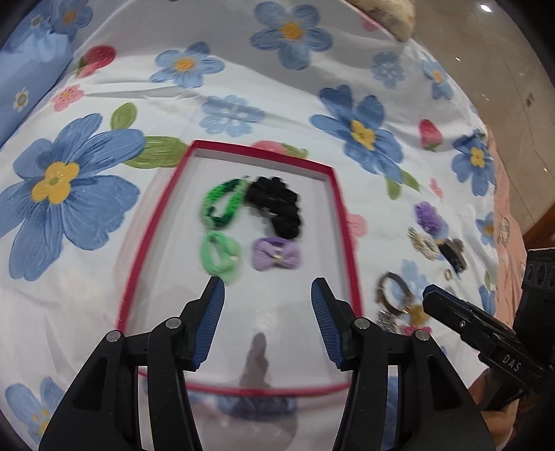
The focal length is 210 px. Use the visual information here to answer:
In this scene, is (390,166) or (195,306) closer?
(195,306)

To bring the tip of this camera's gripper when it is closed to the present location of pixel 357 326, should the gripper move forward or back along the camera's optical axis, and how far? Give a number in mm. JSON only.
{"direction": "back", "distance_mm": 58}

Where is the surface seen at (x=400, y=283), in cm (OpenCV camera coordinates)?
(19.1, 8.1, 25.9)

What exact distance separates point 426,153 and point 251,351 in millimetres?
709

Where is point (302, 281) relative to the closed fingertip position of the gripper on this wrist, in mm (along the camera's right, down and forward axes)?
(37, 22, 88)

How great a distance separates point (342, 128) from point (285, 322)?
0.419 metres

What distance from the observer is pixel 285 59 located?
344 mm

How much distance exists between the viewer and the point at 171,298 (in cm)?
17.5

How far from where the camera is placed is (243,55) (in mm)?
331

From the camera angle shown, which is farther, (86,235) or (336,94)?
(336,94)

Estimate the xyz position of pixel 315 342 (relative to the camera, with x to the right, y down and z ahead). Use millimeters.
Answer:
(47, 110, 183)

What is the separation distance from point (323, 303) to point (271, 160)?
24.7 centimetres

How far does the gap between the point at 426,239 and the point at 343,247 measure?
9.51 inches

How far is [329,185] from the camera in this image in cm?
30.7

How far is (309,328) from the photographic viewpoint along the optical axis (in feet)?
0.622

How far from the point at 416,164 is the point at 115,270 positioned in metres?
0.705

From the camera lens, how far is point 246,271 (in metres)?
0.210

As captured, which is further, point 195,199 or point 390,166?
point 390,166

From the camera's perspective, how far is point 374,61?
0.358 meters

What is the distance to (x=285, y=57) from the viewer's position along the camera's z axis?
0.340m

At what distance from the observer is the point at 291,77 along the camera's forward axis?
0.377 m

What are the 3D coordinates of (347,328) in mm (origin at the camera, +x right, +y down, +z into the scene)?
(32, 40, 74)

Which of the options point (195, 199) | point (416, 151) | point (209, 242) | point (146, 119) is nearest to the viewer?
point (209, 242)

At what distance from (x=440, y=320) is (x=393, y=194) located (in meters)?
0.308

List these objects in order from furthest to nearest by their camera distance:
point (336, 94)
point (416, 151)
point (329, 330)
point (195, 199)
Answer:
point (416, 151) > point (336, 94) > point (195, 199) > point (329, 330)

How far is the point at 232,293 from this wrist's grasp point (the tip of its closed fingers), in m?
0.076

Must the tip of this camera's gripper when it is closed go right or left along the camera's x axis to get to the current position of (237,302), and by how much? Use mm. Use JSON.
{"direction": "left", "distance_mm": 28}
